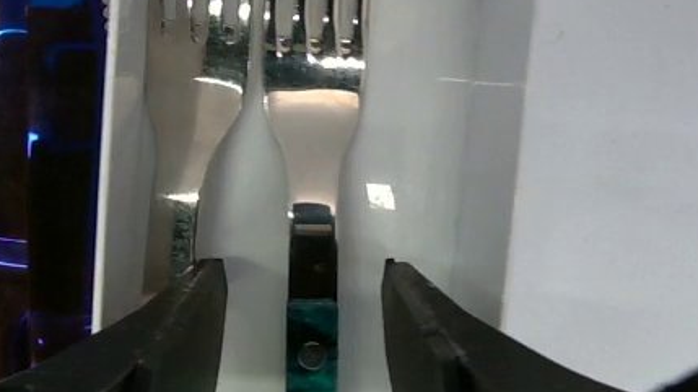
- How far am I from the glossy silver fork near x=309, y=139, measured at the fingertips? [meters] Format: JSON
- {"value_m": 0.031}
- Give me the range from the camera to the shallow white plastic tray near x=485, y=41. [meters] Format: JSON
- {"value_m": 0.150}
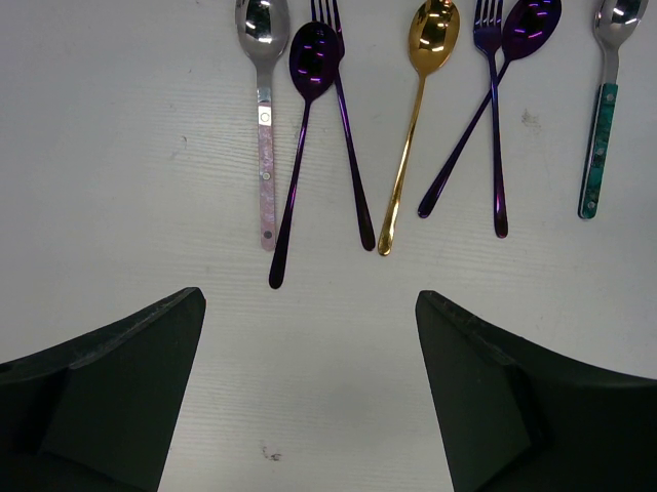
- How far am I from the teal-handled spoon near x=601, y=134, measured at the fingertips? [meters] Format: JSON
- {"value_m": 0.324}
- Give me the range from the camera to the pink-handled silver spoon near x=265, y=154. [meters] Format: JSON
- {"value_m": 0.317}
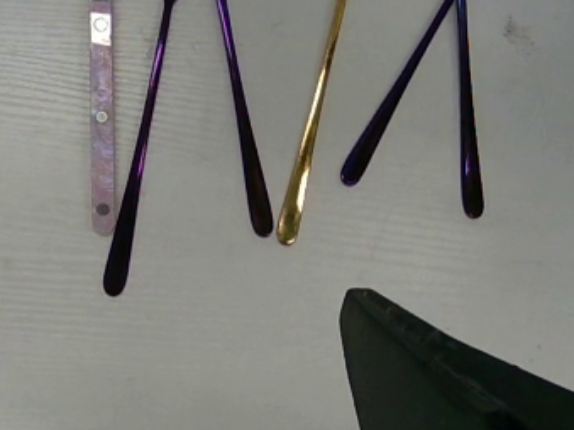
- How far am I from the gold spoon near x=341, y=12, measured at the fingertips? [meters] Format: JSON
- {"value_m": 0.249}
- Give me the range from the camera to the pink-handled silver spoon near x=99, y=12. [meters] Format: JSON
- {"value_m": 0.333}
